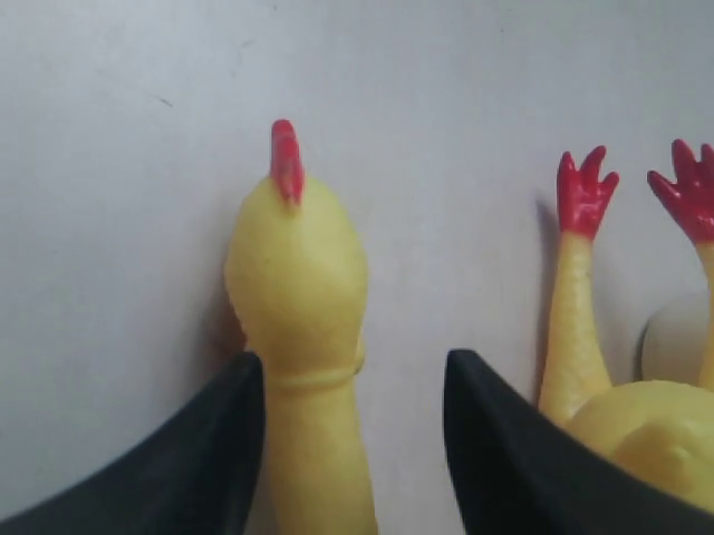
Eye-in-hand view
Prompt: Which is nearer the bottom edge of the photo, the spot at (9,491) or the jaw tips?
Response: The spot at (9,491).

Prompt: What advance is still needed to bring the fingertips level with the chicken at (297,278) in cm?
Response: Around 1.8 cm.

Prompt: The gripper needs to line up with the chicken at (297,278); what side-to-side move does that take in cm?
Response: 1.3 cm to the left.

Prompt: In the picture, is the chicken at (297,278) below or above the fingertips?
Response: Above.

